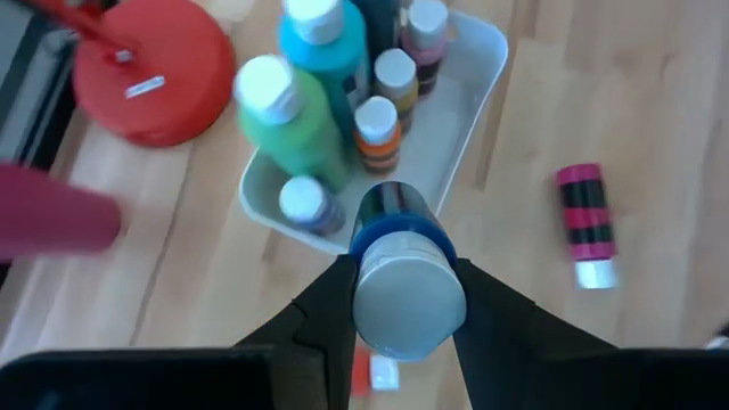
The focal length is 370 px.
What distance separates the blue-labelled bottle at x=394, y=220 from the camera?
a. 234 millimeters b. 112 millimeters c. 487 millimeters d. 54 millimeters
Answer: b.
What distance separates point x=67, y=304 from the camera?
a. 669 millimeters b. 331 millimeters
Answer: b.
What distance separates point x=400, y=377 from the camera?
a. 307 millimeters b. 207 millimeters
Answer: a.
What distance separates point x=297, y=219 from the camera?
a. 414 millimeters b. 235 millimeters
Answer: b.
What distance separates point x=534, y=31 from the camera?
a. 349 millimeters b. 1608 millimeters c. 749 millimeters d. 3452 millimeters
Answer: a.
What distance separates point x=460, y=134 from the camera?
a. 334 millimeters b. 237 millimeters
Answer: a.
